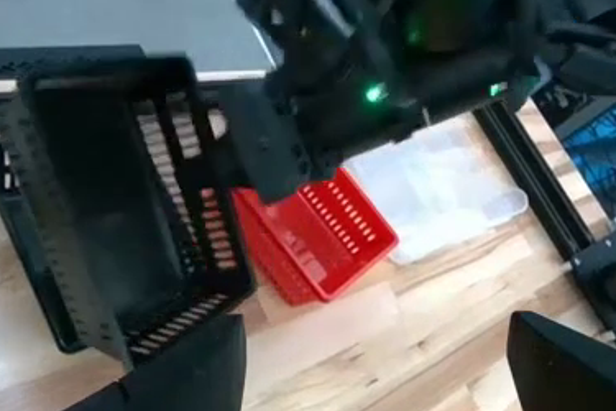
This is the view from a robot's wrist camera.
**does the gripper need to shift right to line up with the red basket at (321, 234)**
no

**From where this photo was taken, how far away is the red basket? I need it in m. Leave out the unit.**
0.526

